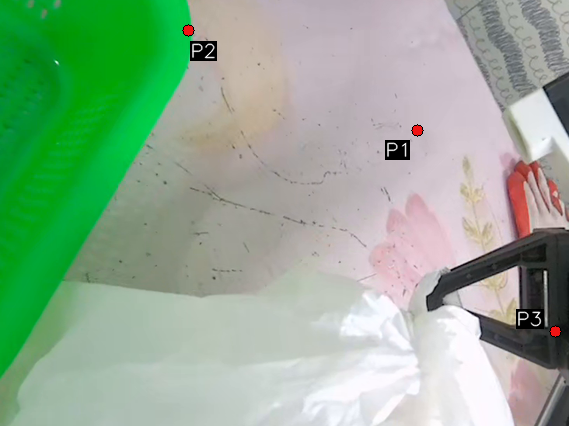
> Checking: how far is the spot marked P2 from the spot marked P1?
28.9 centimetres.
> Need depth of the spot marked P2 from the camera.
29.6 centimetres.
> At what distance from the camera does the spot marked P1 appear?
51.9 centimetres.
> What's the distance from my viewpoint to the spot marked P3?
24.4 centimetres.
